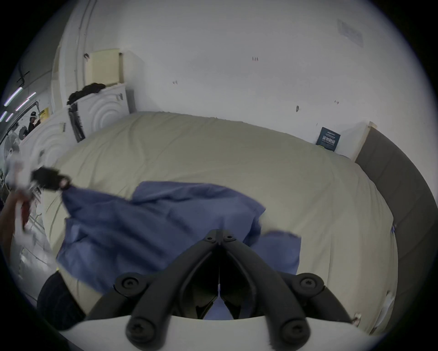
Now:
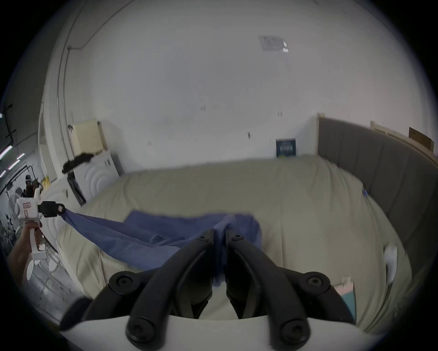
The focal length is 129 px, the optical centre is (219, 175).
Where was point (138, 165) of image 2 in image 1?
[154, 105]
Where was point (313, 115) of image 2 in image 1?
[365, 122]
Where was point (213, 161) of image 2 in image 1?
[245, 123]
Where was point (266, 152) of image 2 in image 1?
[307, 135]
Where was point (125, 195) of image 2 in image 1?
[130, 135]
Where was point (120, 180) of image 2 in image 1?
[129, 117]
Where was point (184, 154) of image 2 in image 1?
[214, 104]
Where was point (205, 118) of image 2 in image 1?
[253, 70]
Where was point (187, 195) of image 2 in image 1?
[215, 153]
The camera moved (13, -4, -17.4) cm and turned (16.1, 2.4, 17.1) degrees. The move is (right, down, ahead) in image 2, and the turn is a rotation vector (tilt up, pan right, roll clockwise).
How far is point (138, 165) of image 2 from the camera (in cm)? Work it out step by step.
Match in image 1: (154, 105)
Lens distortion: too large to triangulate
Depth by eye ≈ 136.2 cm
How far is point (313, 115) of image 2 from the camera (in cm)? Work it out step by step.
Match in image 1: (365, 122)
Lens distortion: too large to triangulate
Depth by eye ≈ 81.7 cm
